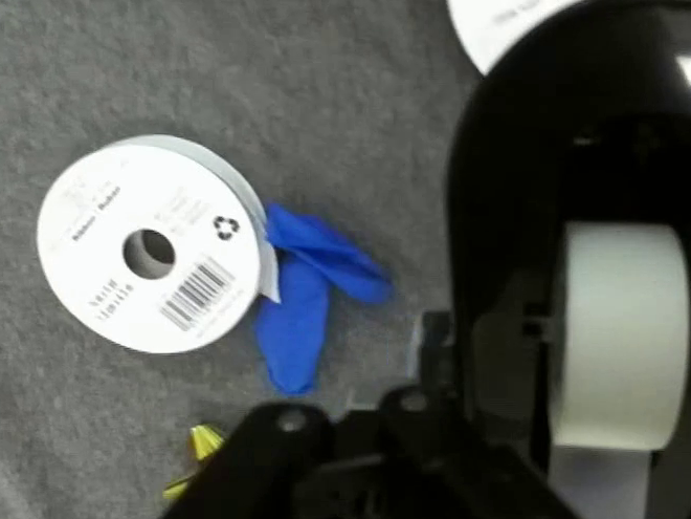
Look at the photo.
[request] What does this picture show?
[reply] A white ribbon spool, a black tape dispenser, some limp blue items that look like balloons and a shiny gold piece lie on a grey surface, with a dark gripper at the bottom edge.
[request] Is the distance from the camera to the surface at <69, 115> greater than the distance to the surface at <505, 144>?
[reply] yep
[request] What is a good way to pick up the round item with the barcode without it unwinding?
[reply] Grip it across its two flat faces and keep the loose end held in place.
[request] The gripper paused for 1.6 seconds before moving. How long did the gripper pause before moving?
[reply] It paused for 1.6 seconds.
